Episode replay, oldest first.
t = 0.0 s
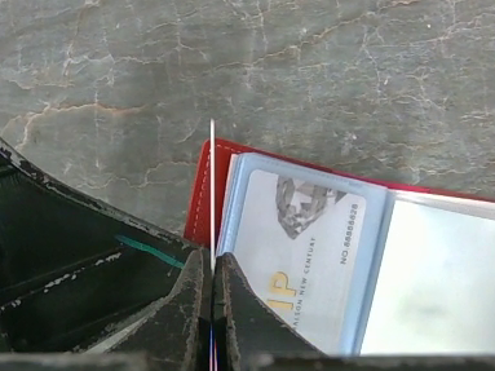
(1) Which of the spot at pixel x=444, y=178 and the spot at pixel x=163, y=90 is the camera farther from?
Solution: The spot at pixel x=163, y=90 is further away.
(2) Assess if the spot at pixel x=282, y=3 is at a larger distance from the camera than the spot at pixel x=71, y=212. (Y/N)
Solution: Y
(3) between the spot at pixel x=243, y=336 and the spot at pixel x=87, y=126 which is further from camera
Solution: The spot at pixel x=87, y=126.
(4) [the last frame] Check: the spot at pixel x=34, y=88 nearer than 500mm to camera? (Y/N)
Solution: Y
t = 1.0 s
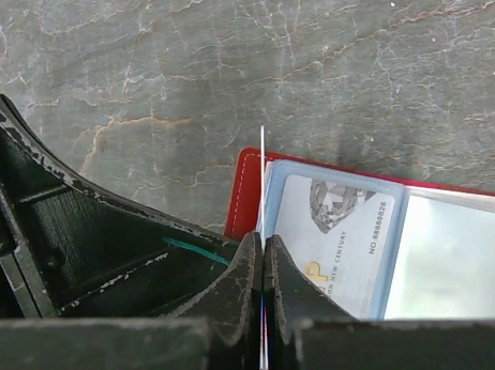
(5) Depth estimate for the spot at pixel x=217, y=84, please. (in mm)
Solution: Roughly 258mm from the viewpoint.
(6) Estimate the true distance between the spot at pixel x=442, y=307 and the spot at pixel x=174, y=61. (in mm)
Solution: ~211mm
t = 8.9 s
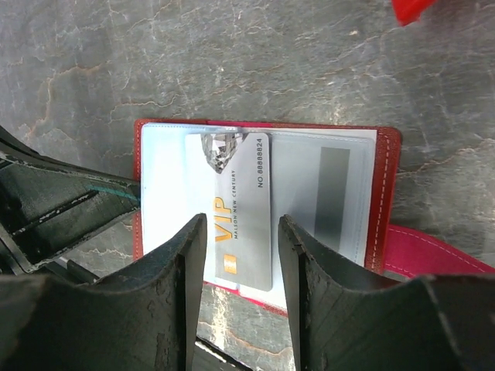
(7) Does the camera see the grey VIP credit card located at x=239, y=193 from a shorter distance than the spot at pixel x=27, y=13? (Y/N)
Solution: Y
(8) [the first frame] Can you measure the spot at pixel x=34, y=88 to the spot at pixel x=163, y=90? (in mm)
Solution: Looks like 90mm.
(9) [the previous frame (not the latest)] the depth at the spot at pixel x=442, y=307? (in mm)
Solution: Somewhere near 189mm.
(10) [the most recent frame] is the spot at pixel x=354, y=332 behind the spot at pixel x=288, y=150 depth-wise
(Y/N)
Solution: N
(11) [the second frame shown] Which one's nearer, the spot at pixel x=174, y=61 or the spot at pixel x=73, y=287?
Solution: The spot at pixel x=73, y=287 is closest.
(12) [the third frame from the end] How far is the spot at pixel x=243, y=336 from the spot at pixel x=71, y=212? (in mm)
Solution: It's about 95mm.
